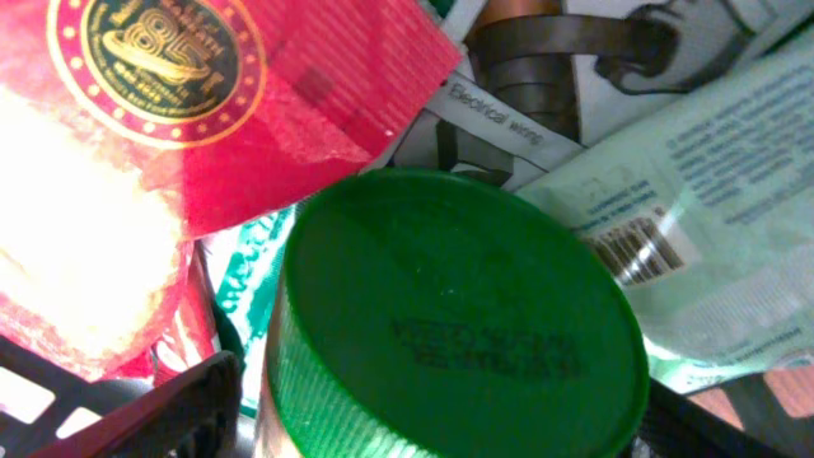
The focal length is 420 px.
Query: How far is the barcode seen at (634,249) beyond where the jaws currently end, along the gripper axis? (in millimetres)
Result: 7mm.
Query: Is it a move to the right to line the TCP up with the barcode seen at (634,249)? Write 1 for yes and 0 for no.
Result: 1
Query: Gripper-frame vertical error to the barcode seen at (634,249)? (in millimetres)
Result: Up by 29mm.
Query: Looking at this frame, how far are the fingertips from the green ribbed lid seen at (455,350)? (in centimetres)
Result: 3.7cm.
